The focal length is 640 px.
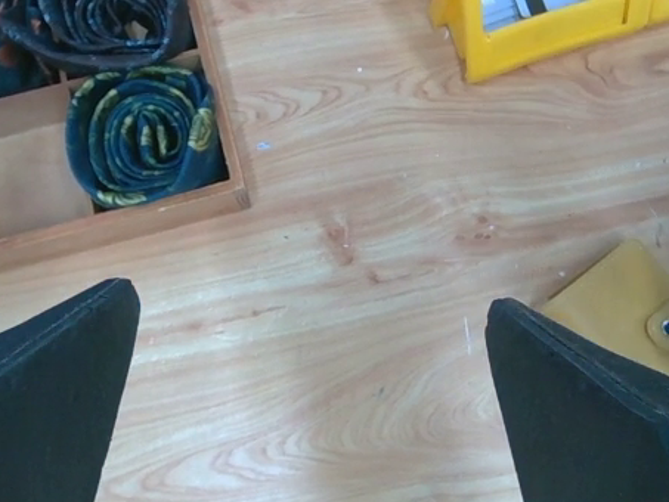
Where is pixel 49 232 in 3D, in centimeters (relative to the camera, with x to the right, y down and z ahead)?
(-16.1, -1.0, 35.1)

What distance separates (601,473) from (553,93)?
370 mm

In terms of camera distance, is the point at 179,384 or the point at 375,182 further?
the point at 375,182

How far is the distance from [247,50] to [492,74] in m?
0.160

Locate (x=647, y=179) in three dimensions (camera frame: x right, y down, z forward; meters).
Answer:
(0.199, -0.046, 0.414)

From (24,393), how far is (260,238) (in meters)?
0.301

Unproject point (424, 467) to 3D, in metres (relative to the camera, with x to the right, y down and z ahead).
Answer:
(0.052, 0.126, 0.381)

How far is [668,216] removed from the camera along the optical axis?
1.347 feet

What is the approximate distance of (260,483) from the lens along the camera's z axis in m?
0.376

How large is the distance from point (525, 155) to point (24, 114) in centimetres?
31.6

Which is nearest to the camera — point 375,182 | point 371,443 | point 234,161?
point 234,161

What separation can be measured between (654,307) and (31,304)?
37.1 centimetres

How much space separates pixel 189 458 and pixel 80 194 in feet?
0.581

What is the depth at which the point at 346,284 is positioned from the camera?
39.7 cm

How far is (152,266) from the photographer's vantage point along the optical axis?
395 millimetres

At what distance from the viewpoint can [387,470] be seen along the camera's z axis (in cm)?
38.0

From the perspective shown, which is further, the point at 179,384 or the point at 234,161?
the point at 179,384

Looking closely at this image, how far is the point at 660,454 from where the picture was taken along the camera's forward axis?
3.11 inches

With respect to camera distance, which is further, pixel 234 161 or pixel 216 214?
pixel 216 214

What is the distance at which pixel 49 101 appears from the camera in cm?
37.4

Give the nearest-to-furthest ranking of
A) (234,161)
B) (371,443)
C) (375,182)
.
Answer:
(234,161) → (371,443) → (375,182)

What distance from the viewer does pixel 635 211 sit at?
1.347 feet

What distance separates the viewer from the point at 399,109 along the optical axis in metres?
0.417
